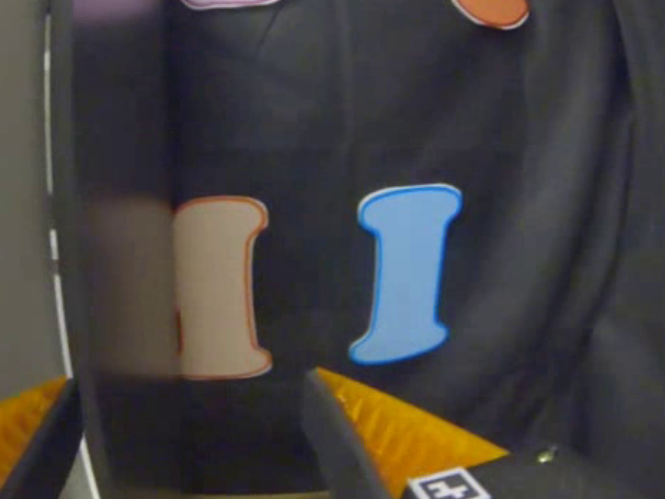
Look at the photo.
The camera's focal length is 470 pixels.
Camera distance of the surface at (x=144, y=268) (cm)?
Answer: 41 cm
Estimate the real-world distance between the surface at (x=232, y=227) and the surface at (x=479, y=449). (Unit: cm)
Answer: 54 cm
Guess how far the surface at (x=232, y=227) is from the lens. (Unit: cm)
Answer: 61 cm
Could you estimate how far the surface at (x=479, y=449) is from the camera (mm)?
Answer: 101 mm
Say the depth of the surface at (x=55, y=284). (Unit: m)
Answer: 0.24 m
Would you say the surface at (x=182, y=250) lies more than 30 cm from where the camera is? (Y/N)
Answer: Y
